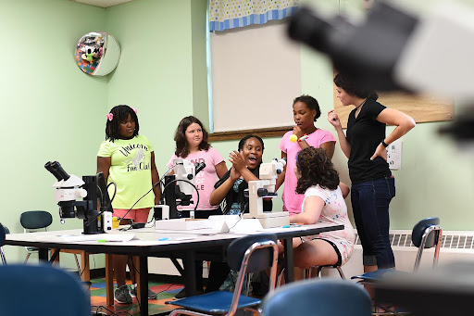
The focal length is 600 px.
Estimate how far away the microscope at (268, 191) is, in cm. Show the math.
Endpoints: (266, 163), (266, 228)
Real size: about 37.4 cm
Size in pixels = 228 - 163 = 65 px
Depth = focal length * real size / size in pixels = 600 * 37.4 / 65 = 345.2 cm
